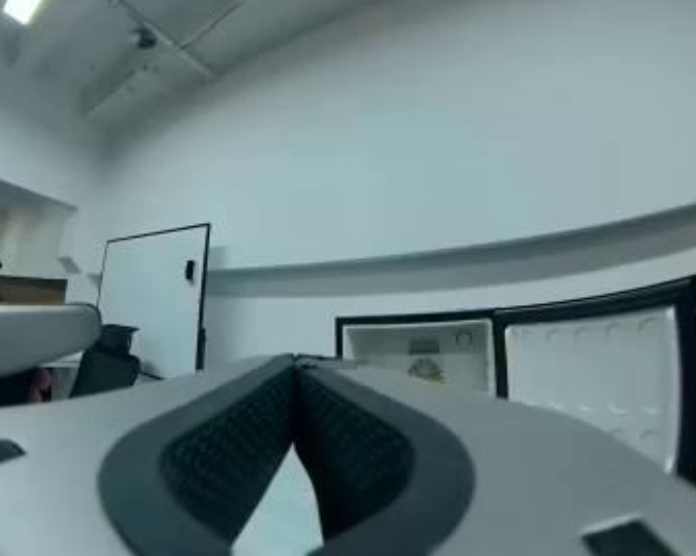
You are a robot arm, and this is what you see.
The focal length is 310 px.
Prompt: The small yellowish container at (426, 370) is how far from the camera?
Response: 0.98 meters, roughly.

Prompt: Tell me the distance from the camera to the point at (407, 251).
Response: About 1.30 meters.

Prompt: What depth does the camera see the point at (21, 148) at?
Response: Its depth is about 1.72 meters.

